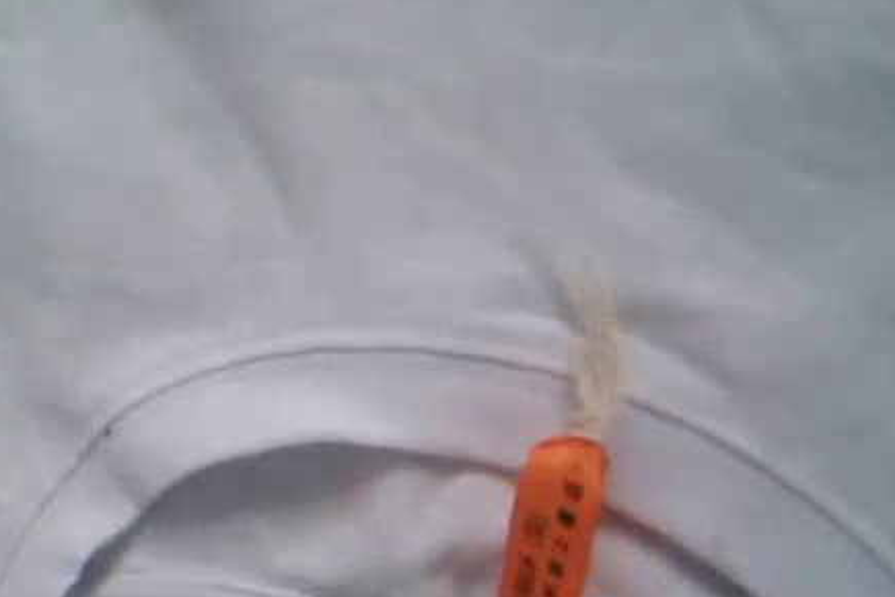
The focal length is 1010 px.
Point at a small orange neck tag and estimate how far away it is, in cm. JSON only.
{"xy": [562, 484], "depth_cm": 15.9}
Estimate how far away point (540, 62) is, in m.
0.17
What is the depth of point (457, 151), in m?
0.17
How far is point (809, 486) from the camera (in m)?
0.17
